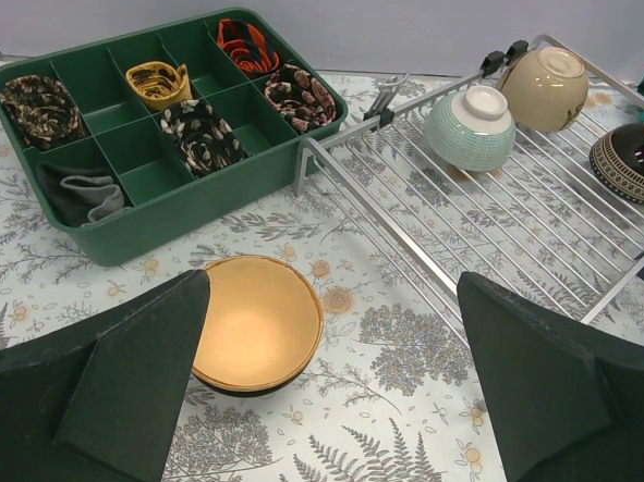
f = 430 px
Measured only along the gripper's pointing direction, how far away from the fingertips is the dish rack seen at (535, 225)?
10.1 inches
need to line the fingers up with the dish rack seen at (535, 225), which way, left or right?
right
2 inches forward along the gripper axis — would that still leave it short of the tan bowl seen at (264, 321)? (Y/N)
Y
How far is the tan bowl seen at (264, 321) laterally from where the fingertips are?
left 2.5 inches
